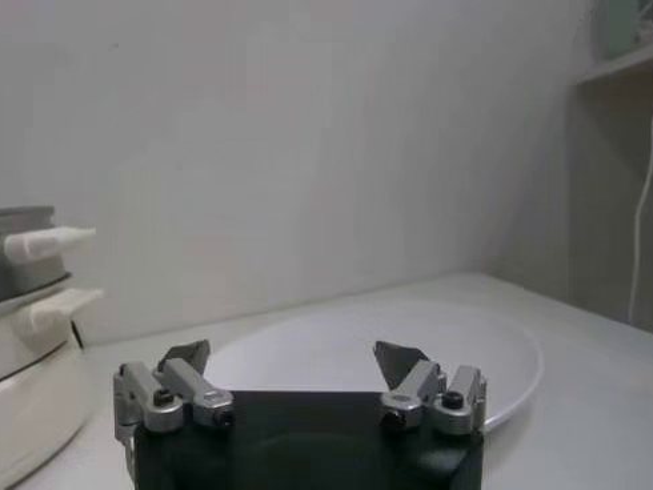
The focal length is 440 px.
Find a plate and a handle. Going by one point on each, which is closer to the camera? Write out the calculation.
Plate: pixel (308, 353), depth ≈ 51.2 cm
Handle: pixel (32, 245), depth ≈ 35.6 cm
Compare the depths: 35.6 < 51.2
Answer: handle
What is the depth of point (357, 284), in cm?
75.2
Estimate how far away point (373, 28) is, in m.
0.695
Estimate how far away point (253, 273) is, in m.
0.732
